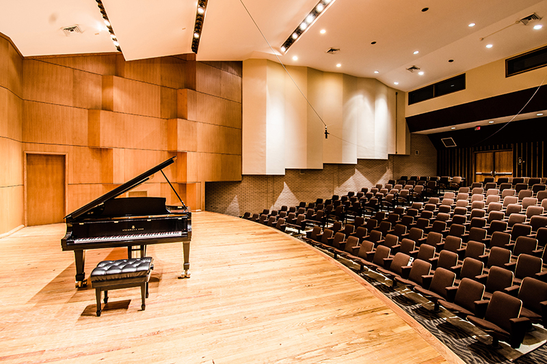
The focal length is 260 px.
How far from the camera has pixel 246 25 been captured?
586 centimetres

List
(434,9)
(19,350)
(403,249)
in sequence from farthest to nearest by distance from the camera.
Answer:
(434,9), (403,249), (19,350)

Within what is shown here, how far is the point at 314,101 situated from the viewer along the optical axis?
9047 millimetres

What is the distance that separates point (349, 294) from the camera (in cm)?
252

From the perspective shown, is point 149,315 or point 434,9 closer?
point 149,315

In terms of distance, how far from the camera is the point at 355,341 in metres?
1.84

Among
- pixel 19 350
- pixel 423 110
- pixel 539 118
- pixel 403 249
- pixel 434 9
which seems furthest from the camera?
pixel 423 110

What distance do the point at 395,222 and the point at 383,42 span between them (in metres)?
4.90

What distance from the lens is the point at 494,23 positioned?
615cm

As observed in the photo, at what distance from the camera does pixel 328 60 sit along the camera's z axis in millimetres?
8281

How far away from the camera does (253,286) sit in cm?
266

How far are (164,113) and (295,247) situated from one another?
498cm

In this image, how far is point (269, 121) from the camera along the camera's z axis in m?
7.94

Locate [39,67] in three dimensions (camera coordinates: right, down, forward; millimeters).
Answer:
(-4474, -2182, 5031)

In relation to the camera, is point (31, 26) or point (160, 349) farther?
point (31, 26)

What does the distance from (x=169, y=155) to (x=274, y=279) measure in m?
5.12

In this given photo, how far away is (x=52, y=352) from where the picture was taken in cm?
171

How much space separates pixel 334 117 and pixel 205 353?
8795 mm

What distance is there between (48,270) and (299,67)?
8216 mm

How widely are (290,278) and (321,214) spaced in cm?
367

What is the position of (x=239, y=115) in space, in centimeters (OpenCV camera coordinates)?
(-103, -201, 800)

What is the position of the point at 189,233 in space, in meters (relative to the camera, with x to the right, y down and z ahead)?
(-0.88, 0.53, 2.73)

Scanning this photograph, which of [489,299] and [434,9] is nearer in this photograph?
[489,299]
